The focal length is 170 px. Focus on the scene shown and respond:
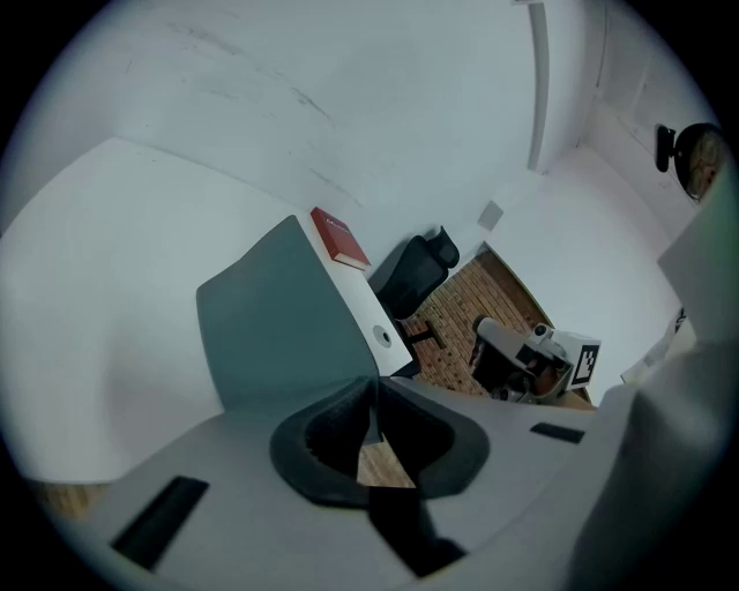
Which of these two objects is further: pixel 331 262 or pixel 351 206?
pixel 351 206

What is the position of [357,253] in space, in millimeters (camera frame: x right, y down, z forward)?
(-43, -143, 585)

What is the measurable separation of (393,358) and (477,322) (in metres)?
0.263

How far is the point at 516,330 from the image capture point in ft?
3.889

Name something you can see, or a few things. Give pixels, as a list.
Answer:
- cover (283, 316)

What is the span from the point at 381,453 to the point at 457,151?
6.020 ft

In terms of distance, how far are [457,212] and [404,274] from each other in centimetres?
55.5

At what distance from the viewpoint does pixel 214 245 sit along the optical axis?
218mm

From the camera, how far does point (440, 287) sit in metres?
1.597

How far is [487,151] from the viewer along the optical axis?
0.654m

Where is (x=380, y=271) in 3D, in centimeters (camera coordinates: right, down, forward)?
(7.3, -16.1, 119.1)

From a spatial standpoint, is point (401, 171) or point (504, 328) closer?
point (504, 328)

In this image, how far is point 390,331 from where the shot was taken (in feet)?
1.567

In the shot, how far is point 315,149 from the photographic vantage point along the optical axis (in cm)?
40.8

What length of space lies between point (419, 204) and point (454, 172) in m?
0.245

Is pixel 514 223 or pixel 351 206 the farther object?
pixel 514 223

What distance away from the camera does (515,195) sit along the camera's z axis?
38.91 inches

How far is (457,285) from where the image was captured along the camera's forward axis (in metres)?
1.510
